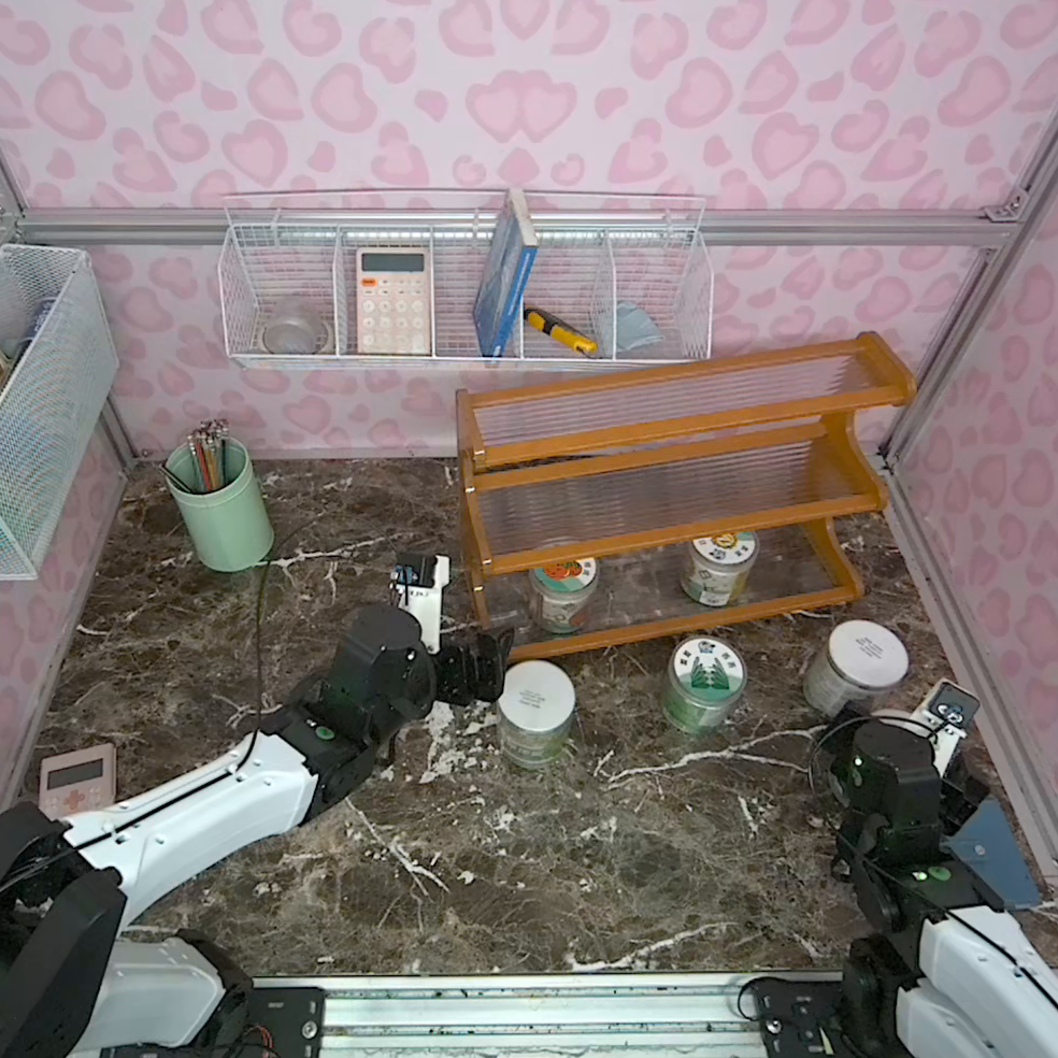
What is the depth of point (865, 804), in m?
0.67
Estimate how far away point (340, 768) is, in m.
0.62
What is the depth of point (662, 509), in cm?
112.4
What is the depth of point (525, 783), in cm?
90.6
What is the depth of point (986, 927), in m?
0.58
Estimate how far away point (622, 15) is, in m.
0.82
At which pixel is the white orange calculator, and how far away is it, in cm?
(394, 286), 95.5 cm
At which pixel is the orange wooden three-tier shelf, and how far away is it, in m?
(649, 501), 1.137 m
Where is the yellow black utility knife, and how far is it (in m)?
(570, 337), 0.965 m
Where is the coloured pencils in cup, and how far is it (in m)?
(208, 446), 1.003 m
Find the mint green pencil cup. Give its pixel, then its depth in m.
(228, 527), 1.035 m
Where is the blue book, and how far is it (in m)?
(506, 270), 0.894 m
